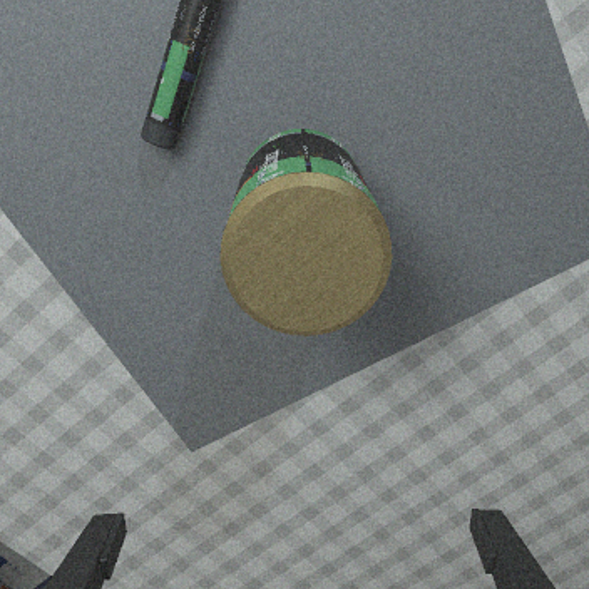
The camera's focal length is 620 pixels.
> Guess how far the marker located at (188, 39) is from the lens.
That's 30.1 centimeters.
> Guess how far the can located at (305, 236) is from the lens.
That's 23.0 centimeters.
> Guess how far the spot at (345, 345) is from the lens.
That's 38.5 centimeters.
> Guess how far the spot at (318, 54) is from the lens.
That's 32.1 centimeters.
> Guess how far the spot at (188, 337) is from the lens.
That's 38.1 centimeters.
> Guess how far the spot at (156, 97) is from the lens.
That's 31.3 centimeters.
